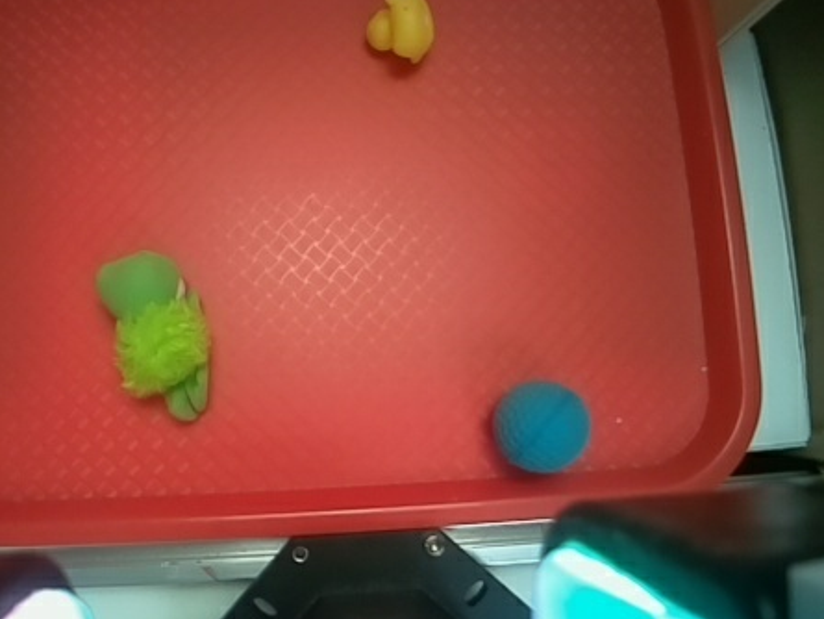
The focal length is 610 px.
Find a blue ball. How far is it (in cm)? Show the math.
Location: (543, 427)
Opposite edges: (491, 427), (589, 427)
Apparent size = 589 - 491 = 98 px
True size ≈ 4.2 cm
Depth = focal length · true size / apparent size = 610 · 4.2 / 98 = 26.1 cm
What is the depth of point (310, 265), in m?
0.29
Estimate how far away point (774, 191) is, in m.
0.31
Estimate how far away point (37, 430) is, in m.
0.28
